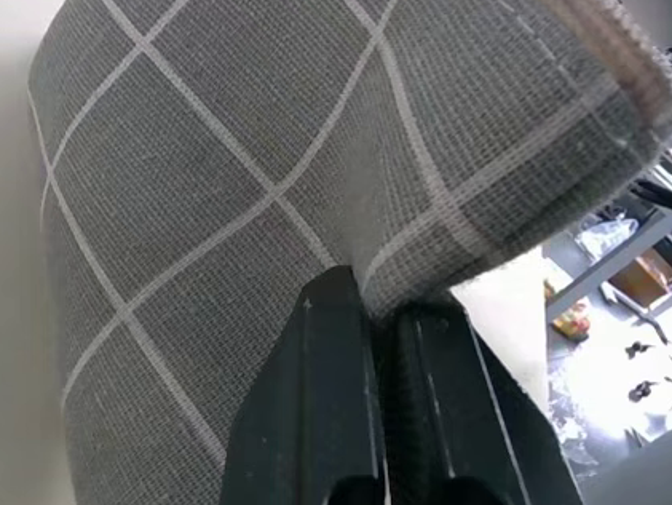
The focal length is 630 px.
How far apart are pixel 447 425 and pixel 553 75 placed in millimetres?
37

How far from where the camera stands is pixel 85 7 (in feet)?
0.50

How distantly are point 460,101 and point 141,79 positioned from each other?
85 millimetres

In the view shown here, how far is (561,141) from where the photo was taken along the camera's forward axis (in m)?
0.07

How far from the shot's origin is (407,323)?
2.77 inches

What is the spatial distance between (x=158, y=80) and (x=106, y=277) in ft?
0.14

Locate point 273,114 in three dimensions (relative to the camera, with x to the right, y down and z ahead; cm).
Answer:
(-1.2, -2.5, 11.5)

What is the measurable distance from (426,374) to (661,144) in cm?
3.4

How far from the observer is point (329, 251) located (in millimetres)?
102

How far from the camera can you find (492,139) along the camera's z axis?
0.223ft

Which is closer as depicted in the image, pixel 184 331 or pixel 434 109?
pixel 434 109

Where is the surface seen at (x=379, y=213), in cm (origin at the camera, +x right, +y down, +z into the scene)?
(0.5, -0.5, 7.9)

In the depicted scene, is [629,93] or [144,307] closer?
[629,93]

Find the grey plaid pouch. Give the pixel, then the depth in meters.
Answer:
(257,182), 0.115 meters

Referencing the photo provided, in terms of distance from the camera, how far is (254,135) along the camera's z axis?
11.7 centimetres

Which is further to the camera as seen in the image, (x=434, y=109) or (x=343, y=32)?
(x=343, y=32)

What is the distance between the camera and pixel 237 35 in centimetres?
12.3

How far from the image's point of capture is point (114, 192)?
13.0 cm
